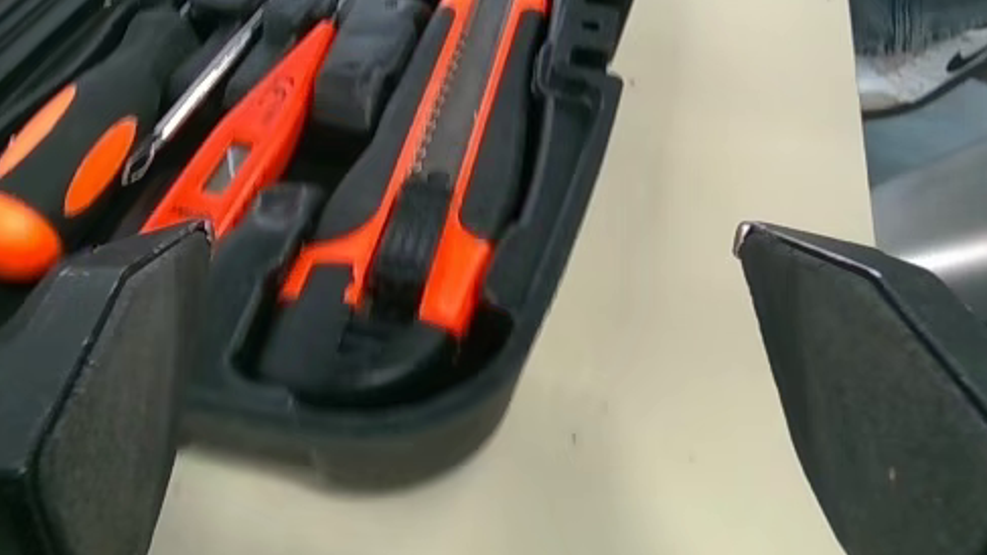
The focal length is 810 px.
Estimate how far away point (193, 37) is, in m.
0.220
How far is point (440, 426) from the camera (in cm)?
12.8
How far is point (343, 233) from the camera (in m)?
0.166
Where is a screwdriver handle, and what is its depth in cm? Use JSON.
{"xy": [33, 207], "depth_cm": 17.0}
